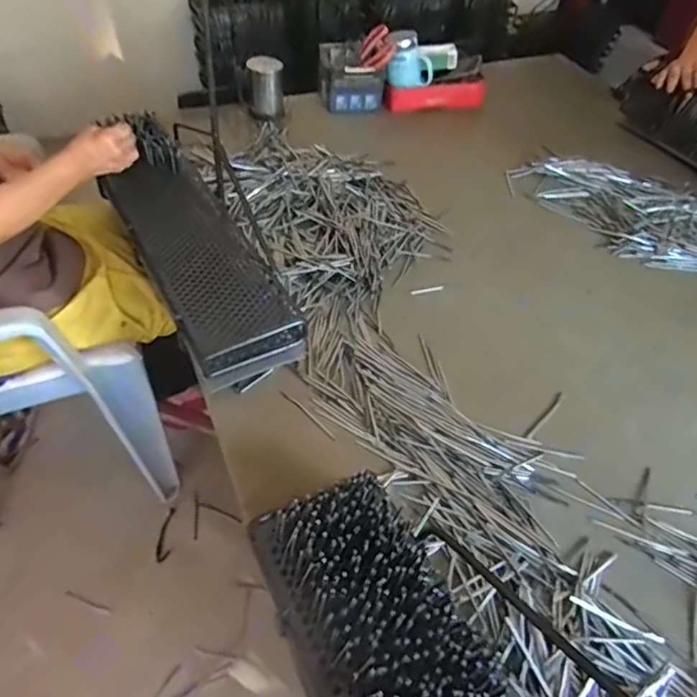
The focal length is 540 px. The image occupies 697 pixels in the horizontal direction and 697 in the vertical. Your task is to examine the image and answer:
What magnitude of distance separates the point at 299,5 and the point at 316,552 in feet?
6.48

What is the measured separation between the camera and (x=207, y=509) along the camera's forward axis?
3.885ft

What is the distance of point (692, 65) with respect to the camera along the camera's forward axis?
46.16 inches

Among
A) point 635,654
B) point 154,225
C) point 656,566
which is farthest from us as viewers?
point 154,225

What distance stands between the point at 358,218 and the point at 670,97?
800mm

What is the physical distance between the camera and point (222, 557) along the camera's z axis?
1126mm

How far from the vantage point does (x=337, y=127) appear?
1.28 m

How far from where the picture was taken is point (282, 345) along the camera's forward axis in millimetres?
763

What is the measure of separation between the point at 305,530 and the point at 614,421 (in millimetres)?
483

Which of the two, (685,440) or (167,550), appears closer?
(685,440)

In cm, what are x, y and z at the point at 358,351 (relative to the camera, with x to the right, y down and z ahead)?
(1.6, 0.4, 80.7)

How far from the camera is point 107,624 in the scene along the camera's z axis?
1050 mm

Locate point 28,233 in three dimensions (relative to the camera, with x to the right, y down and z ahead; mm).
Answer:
(-523, -187, 876)

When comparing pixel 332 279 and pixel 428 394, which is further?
pixel 332 279

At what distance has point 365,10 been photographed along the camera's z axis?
2.17m

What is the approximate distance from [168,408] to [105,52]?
1.56 m

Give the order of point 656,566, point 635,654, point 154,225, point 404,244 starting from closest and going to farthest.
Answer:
point 635,654 < point 656,566 < point 154,225 < point 404,244

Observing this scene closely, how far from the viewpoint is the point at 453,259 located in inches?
37.64

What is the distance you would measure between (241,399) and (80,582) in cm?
66.9

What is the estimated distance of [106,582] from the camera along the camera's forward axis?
110.2 cm

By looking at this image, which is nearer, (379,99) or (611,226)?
(611,226)

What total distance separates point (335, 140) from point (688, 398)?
0.90m

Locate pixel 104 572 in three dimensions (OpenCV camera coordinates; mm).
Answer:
(-506, 465, 1113)
